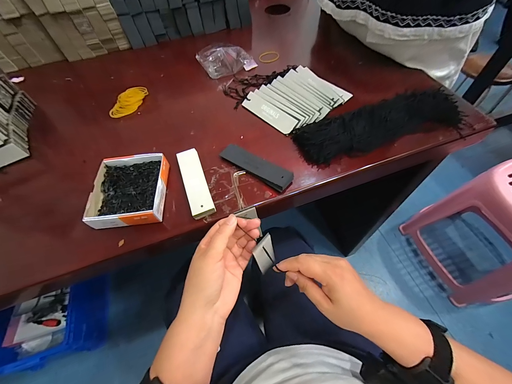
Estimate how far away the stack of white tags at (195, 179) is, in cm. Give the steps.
Endpoints: (183, 151), (205, 217)
True span ~ 11.0 cm
Apparent span = sqrt((205 - 183)**2 + (217 - 151)**2) = 70 px
Focal length ~ 230 px
Distance = focal length * true span / apparent span = 230 * 11.0 / 70 = 36.1 cm
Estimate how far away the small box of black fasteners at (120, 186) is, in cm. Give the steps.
Endpoints: (88, 197), (165, 197)
True span ~ 11.8 cm
Apparent span = 165 - 88 = 77 px
Distance = focal length * true span / apparent span = 230 * 11.8 / 77 = 35.2 cm
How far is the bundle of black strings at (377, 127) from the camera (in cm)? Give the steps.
Endpoints: (297, 147), (458, 105)
True span ~ 29.6 cm
Apparent span = sqrt((458 - 297)**2 + (147 - 105)**2) = 166 px
Distance = focal length * true span / apparent span = 230 * 29.6 / 166 = 41.0 cm
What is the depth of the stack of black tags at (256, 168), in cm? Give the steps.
Endpoints: (222, 150), (290, 184)
True span ~ 12.4 cm
Apparent span = sqrt((290 - 222)**2 + (184 - 150)**2) = 76 px
Distance = focal length * true span / apparent span = 230 * 12.4 / 76 = 37.5 cm
